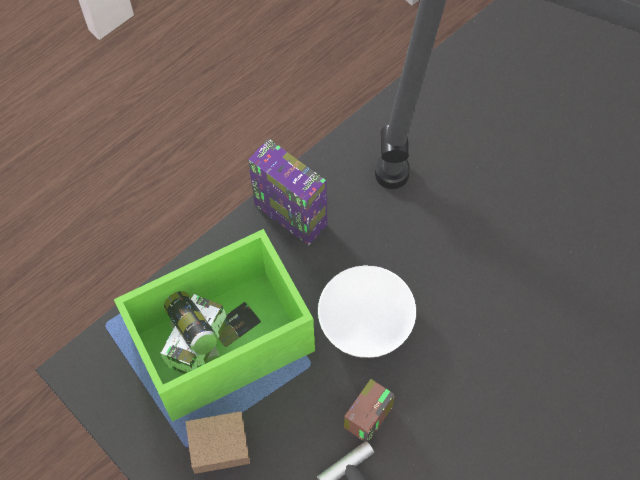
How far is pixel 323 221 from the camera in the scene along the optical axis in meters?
2.28

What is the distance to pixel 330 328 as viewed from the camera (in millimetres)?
2197

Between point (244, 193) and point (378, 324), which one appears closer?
point (378, 324)

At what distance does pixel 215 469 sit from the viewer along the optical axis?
2102 millimetres

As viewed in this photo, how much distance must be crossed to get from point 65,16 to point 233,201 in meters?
0.84

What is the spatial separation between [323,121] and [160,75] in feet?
1.69

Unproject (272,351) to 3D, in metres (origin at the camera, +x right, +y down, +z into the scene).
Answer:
(-0.086, 0.202, 2.089)

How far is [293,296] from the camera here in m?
2.07

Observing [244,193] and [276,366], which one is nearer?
[276,366]

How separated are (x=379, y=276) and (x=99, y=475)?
111.3 cm

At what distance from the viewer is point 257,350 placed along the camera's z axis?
6.715ft

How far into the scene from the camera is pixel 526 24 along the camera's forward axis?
2.52 meters

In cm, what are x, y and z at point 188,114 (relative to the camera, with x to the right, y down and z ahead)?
(-38.6, -36.9, 338.4)

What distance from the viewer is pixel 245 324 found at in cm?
222.3

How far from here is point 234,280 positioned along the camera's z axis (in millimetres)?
2224

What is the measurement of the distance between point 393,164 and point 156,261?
110.3 centimetres

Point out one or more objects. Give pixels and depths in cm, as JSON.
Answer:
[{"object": "can", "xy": [190, 323], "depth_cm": 206.4}, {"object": "card", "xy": [238, 324], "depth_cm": 222.3}]

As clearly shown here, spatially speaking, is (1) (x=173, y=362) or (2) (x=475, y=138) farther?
(2) (x=475, y=138)
